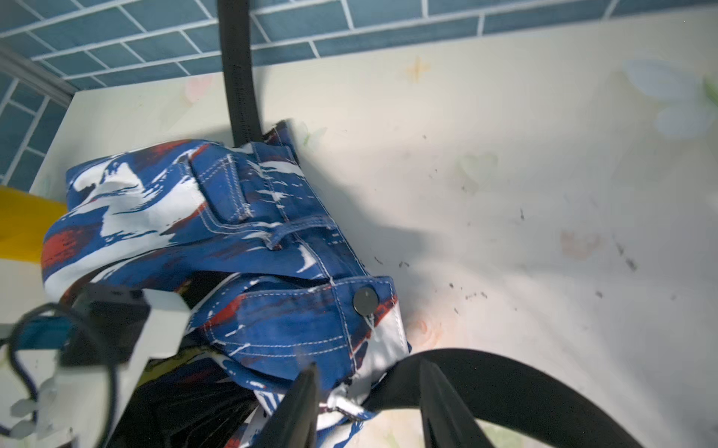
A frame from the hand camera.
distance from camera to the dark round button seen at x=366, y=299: 6.3in.
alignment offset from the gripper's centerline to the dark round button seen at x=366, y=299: Right: 0.1in, down: 0.8in.
